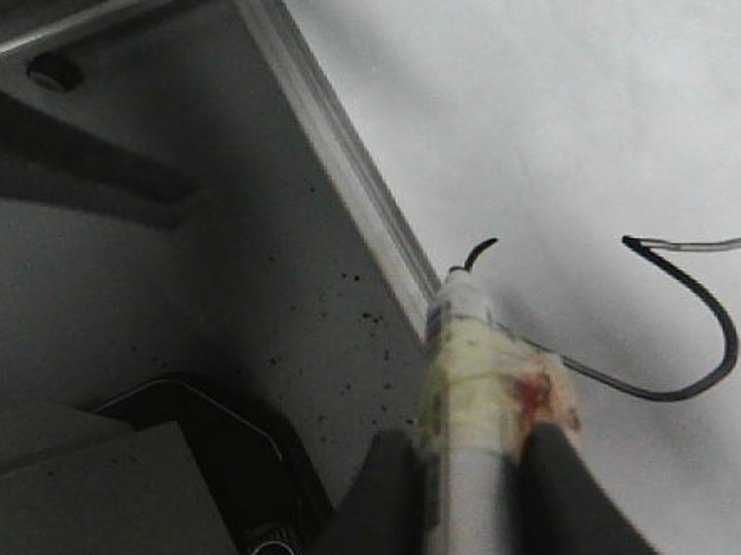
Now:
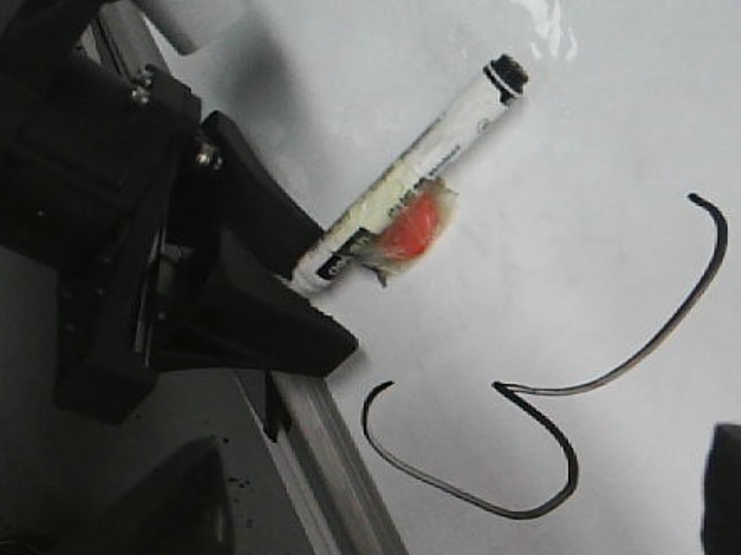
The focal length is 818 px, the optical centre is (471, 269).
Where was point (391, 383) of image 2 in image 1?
[495, 240]
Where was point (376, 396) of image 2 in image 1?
[477, 257]
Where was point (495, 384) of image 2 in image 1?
[625, 239]
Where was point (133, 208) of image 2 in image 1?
moved
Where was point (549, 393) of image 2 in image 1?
[697, 248]
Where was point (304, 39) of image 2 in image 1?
out of view
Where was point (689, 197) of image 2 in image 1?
out of view
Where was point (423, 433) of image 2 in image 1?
[538, 299]
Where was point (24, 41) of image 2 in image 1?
moved
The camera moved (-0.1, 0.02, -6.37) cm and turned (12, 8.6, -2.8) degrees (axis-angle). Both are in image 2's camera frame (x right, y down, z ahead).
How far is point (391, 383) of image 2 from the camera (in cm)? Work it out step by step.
In image 1: (495, 240)
Lens distortion: small
Without the rotation = (495, 240) rotated by (-12, -8.6, 2.8) degrees = (368, 412)
Disparity in y = 412 − 383 = 29 px
Pixels from centre = 412 − 269 = 143 px
Depth = (focal length × move down − pixels from centre × move ahead) ÷ disparity = (818 × 0.02 − 143 × (-6.37)) ÷ 29 = (16.36 − (-910.91)) ÷ 29 = 927.27 ÷ 29 = 32.0 cm
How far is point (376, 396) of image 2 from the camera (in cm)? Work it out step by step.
In image 1: (477, 257)
Lens distortion: small
Without the rotation = (477, 257) rotated by (-12, -8.6, 2.8) degrees = (348, 429)
Disparity in y = 429 − 396 = 33 px
Pixels from centre = 429 − 269 = 160 px
Depth = (focal length × move down − pixels from centre × move ahead) ÷ disparity = (818 × 0.02 − 160 × (-6.37)) ÷ 33 = (16.36 − (-1019.2)) ÷ 33 = 1035.56 ÷ 33 = 31.4 cm
